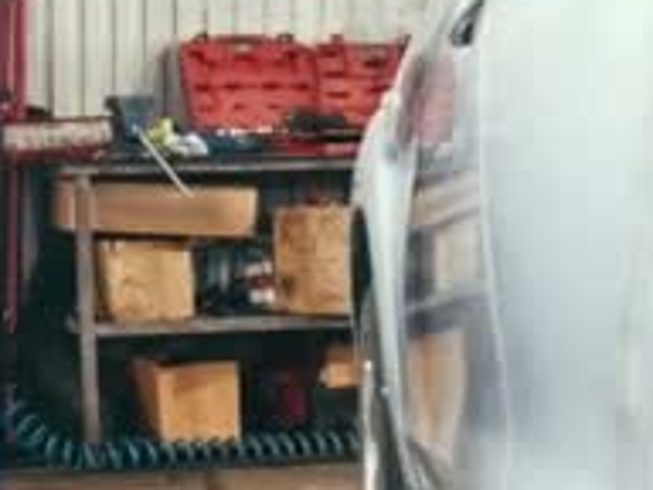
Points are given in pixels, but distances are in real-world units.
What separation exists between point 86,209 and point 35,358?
0.92m

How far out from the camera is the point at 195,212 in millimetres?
6946

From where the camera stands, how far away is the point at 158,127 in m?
7.17

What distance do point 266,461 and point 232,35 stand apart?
2.15 metres

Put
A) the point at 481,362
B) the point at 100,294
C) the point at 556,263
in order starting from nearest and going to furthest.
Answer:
the point at 556,263, the point at 481,362, the point at 100,294

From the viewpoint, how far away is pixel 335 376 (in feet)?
23.8

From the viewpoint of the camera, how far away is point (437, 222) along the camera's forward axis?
2143 mm

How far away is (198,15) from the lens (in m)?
8.32

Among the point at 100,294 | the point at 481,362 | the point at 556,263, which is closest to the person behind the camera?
the point at 556,263

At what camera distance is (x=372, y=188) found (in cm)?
300

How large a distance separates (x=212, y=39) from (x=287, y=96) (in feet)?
1.48

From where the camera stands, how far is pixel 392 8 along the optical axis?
8.54 meters

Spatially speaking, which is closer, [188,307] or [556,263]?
[556,263]

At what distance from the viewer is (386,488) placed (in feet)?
10.4

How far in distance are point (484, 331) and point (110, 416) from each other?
18.3 feet

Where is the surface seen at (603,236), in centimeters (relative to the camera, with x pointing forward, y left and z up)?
(143, -21, 1)

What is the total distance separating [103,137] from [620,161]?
5.66m

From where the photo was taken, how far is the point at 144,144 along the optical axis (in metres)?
7.02

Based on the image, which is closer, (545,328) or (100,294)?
(545,328)

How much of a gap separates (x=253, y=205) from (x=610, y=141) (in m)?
5.62

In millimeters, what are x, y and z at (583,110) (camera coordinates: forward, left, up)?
(1503, -208, 108)

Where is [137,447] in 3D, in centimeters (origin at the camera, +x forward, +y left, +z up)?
(690, 72, -77)

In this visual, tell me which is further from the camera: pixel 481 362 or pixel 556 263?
pixel 481 362
